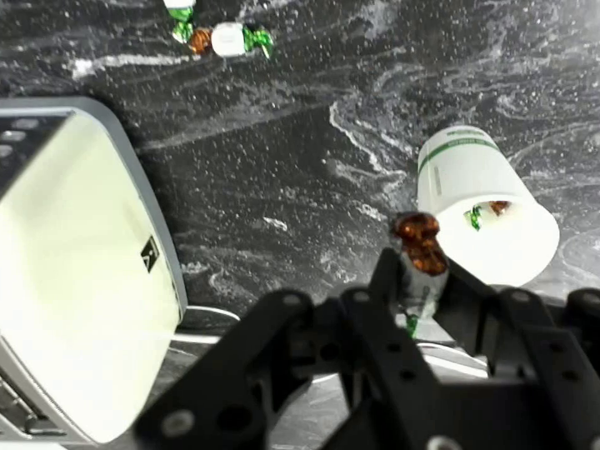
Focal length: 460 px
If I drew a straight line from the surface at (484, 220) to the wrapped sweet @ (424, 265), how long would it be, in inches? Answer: 8.7 inches.
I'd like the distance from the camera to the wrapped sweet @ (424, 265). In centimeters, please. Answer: 14.5 centimeters.
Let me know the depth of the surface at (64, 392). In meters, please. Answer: 0.311 meters.
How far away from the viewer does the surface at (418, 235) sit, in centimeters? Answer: 15.5 centimeters.
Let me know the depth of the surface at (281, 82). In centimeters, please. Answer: 33.5 centimeters.
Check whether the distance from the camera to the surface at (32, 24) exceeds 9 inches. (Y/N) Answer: Y.
